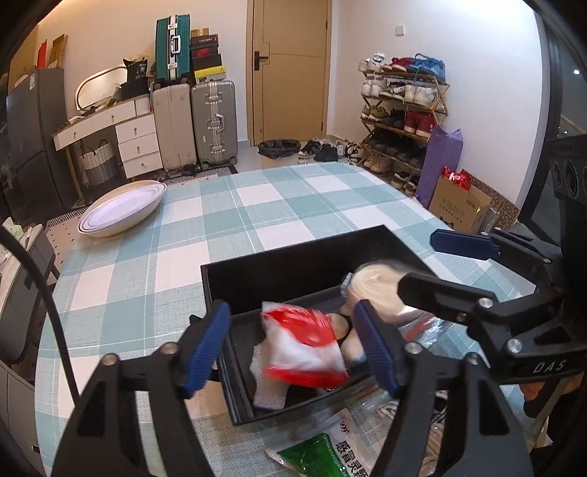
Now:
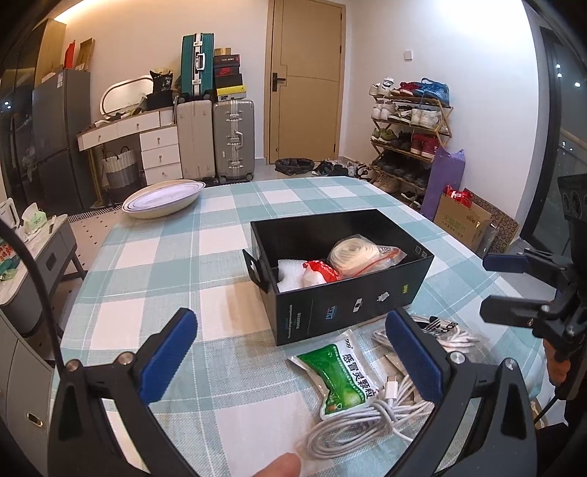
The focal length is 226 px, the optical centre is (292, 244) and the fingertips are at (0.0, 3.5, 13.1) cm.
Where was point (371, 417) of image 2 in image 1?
out of view
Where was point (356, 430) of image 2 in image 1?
out of view
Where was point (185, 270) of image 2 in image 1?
[138, 317]
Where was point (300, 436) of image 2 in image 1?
out of view
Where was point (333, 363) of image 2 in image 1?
[323, 456]
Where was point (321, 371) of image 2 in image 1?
[307, 470]
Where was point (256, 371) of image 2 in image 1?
[230, 463]
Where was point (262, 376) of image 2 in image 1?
[238, 468]
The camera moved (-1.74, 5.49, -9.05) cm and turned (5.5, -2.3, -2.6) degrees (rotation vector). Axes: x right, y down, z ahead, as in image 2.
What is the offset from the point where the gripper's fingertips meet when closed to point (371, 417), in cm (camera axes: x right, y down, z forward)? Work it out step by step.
Same point in image 1: out of view, so can't triangulate
Depth: about 11.8 cm
Right of the camera: about 5.6 cm
Down from the camera: about 12.3 cm
Offset = (right, down, depth) - fingertips = (5.6, 12.3, 11.8) - (0.0, 3.5, 13.1) = (5.6, 8.8, -1.3) cm
Would closing now pinch that exact spot? no
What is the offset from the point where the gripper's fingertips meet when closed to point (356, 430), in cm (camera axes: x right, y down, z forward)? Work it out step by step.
Same point in image 1: out of view, so can't triangulate
Depth: about 12.4 cm
Right of the camera: about 4.9 cm
Down from the camera: about 14.3 cm
Offset = (right, down, depth) - fingertips = (4.9, 14.3, 12.4) - (0.0, 3.5, 13.1) = (4.9, 10.8, -0.7) cm
Would closing now pinch that exact spot? no
